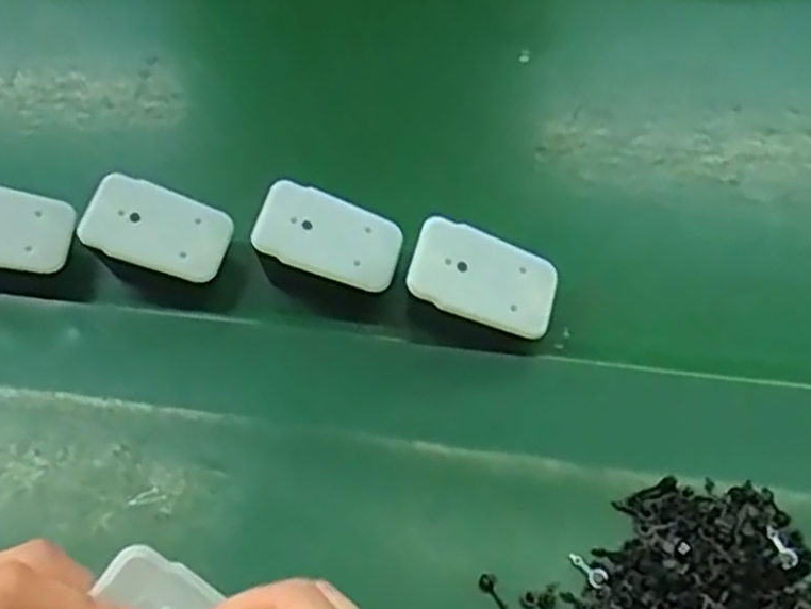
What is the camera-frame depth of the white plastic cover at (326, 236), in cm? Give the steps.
Edge pixels: (260, 211), (397, 262)
True size parallel to the image plane ≈ 6.9 cm
Size in pixels = √((397 − 260)² + (262 − 211)²) = 146 px
Focal length ≈ 820 px
Distance from the camera = focal length × true size / size in pixels = 820 × 6.9 / 146 = 38.8 cm
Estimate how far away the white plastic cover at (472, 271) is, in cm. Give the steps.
Edge pixels: (413, 254), (553, 301)
True size parallel to the image plane ≈ 6.8 cm
Size in pixels = √((553 − 413)² + (301 − 254)²) = 148 px
Distance from the camera = focal length × true size / size in pixels = 820 × 6.8 / 148 = 37.7 cm
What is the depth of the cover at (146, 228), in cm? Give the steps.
Edge pixels: (89, 203), (224, 257)
True size parallel to the image plane ≈ 7.1 cm
Size in pixels = √((224 − 89)² + (257 − 203)²) = 145 px
Distance from the camera = focal length × true size / size in pixels = 820 × 7.1 / 145 = 40.2 cm
